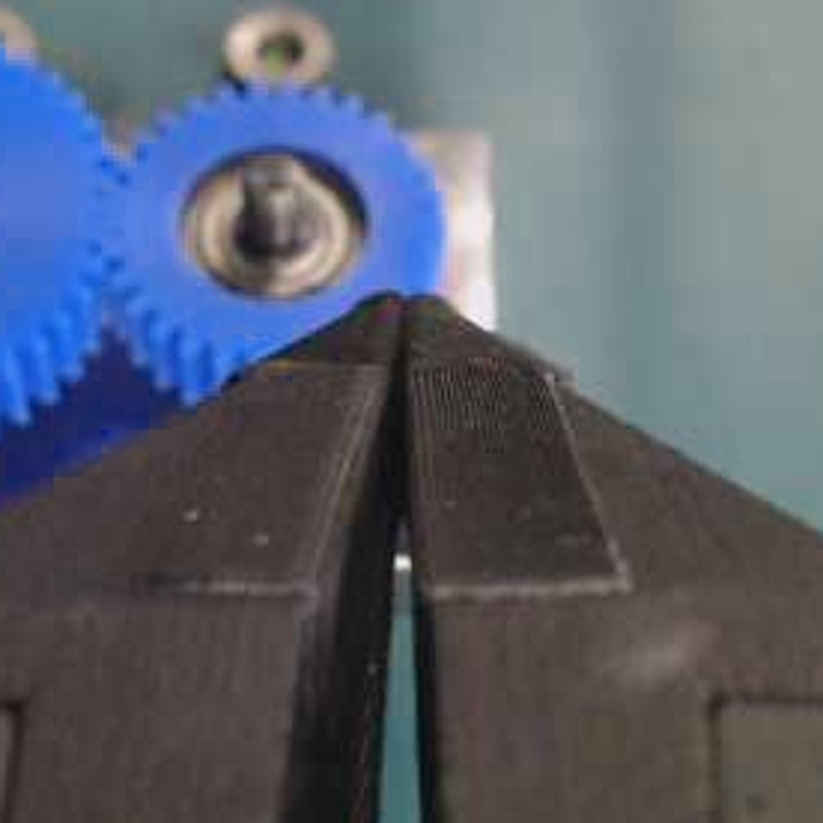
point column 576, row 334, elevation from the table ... 0.000 m.
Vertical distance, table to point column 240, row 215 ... 0.073 m.
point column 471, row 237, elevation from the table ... 0.021 m.
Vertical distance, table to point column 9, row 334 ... 0.067 m.
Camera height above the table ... 0.364 m.
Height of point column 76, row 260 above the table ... 0.067 m.
